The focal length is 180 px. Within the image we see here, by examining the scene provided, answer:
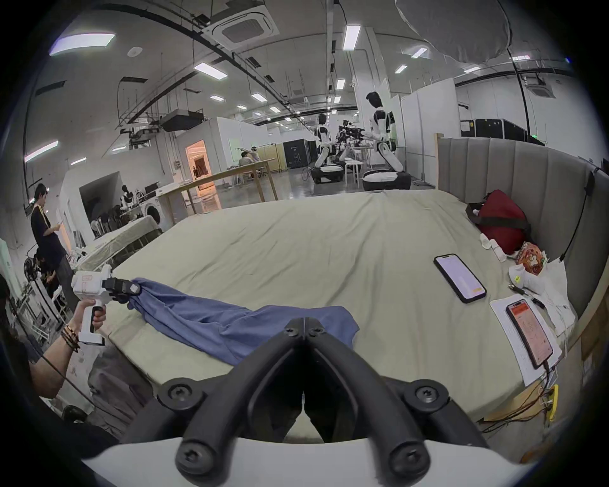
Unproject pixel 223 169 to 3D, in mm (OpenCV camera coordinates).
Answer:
(-3288, -3019, 6395)

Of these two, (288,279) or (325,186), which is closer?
(288,279)

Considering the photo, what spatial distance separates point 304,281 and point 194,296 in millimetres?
282

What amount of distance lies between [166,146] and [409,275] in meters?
8.94

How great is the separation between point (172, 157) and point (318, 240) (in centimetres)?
855.7

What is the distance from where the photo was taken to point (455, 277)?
317 millimetres

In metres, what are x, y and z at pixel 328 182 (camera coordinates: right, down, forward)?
(0.521, -1.363, 3.800)

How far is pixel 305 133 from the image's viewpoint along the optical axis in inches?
288.65

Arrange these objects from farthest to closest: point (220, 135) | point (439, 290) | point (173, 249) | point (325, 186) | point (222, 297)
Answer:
1. point (220, 135)
2. point (325, 186)
3. point (173, 249)
4. point (222, 297)
5. point (439, 290)

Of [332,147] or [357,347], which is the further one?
[332,147]

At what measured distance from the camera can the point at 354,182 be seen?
347.9 cm

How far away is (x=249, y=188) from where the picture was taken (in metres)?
5.58

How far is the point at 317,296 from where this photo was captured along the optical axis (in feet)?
1.22

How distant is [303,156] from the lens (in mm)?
7673

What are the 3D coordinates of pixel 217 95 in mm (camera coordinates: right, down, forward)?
(-4073, -6963, 5881)

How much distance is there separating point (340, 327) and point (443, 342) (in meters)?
0.19

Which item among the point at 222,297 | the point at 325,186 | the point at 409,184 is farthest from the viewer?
the point at 325,186

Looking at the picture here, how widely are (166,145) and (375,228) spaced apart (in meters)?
8.73

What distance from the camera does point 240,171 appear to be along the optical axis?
1901 millimetres

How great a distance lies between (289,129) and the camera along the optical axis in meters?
7.33

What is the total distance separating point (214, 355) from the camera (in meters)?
0.26

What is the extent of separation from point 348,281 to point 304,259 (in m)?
0.15

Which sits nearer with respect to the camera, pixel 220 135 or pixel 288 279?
pixel 288 279
